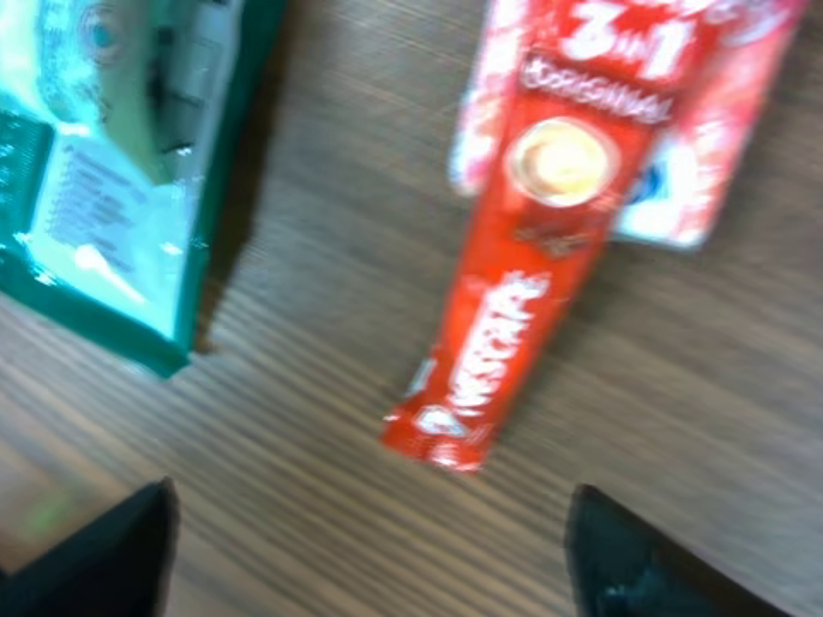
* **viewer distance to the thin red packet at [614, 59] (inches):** 4
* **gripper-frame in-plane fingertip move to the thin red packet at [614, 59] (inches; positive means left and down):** -2, -3
